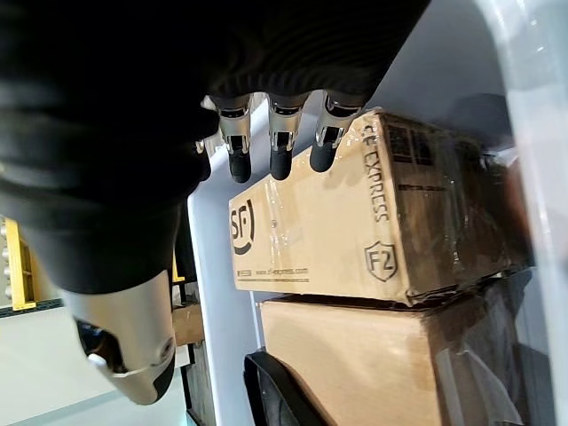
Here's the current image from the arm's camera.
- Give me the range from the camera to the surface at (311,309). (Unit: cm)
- approx. 35 cm
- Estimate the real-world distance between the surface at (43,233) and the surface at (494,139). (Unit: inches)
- approx. 16 in
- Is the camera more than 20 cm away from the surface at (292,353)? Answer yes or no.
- yes
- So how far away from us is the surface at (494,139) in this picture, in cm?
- approx. 31 cm
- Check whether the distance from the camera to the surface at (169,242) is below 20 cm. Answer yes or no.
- yes
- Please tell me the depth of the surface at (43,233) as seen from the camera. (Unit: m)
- approx. 0.07 m
